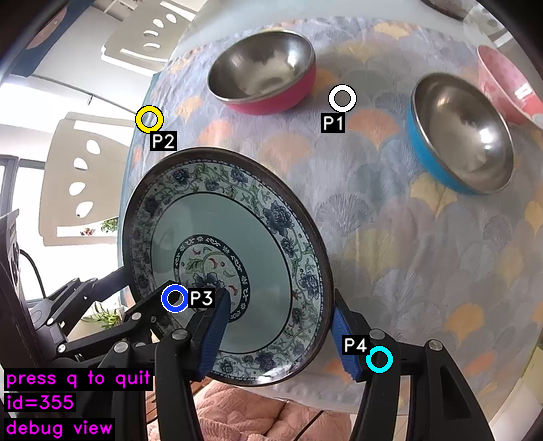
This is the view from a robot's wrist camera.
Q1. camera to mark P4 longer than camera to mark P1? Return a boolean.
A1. False

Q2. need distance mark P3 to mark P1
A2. Around 0.26m.

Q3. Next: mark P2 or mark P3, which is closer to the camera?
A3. Mark P3.

